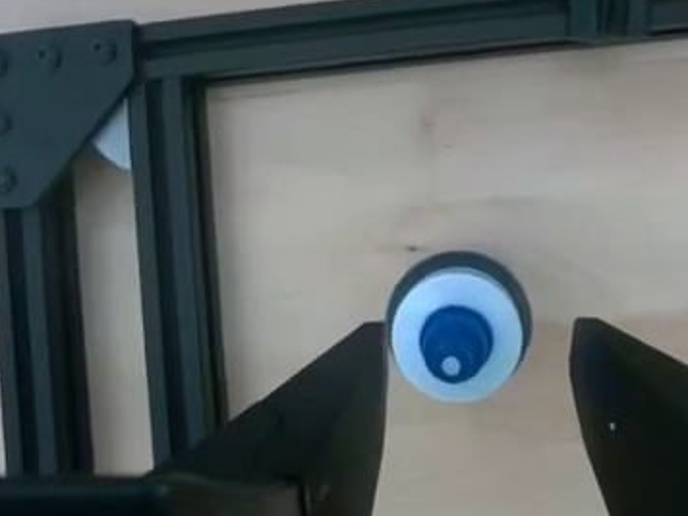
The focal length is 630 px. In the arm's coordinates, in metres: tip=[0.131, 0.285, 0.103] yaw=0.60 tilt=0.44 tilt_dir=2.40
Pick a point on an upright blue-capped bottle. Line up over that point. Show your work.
Upright blue-capped bottle: at (457, 327)
Spot straight below the gripper: (489, 337)
Error right in the picture ≈ -0.006 m
Error up in the picture ≈ 0.002 m
Picture right, in the arm's axes = (cos(yaw), sin(yaw)) = (cos(0.60), sin(0.60)) = (0.825, 0.565)
Picture up, in the arm's axes = (-sin(yaw), cos(yaw)) = (-0.565, 0.825)
Move = error right * picture right + error up * picture up = -0.006 * (0.825, 0.565) + 0.002 * (-0.565, 0.825) = (-0.006, -0.002) m
Goal = tip + move = (0.131, 0.285) + (-0.006, -0.002) = (0.125, 0.283) m
Length of the move = sqrt((-0.006)^2 + (-0.002)^2) = 0.006 m
Lined up before the move (within 0.02 m)? 0.006 < 0.02, so yes
